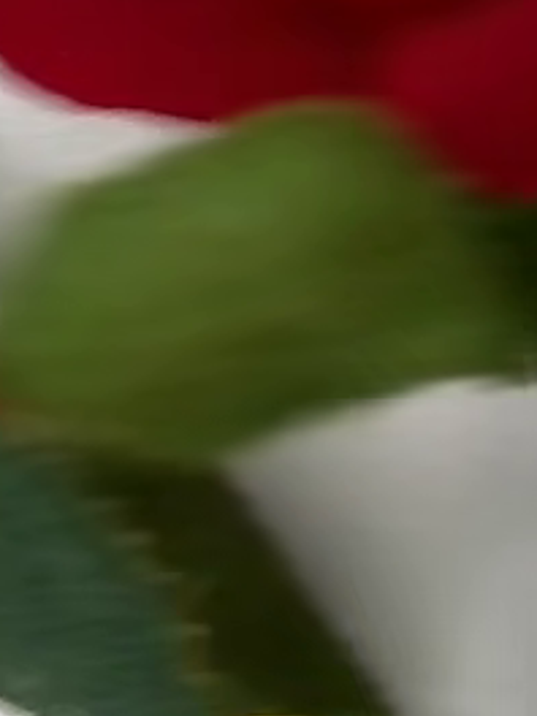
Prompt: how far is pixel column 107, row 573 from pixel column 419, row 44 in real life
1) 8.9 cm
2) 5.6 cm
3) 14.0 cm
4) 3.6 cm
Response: 2) 5.6 cm

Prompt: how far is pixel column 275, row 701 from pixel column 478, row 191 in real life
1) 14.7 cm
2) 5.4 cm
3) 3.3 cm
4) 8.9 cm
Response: 2) 5.4 cm

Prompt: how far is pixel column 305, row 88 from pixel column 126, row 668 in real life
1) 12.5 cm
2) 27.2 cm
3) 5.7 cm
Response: 3) 5.7 cm

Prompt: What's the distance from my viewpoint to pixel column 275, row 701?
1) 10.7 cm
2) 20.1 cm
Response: 1) 10.7 cm

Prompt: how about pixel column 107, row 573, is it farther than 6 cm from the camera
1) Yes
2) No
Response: 1) Yes

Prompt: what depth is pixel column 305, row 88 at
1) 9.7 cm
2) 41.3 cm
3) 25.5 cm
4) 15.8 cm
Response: 1) 9.7 cm

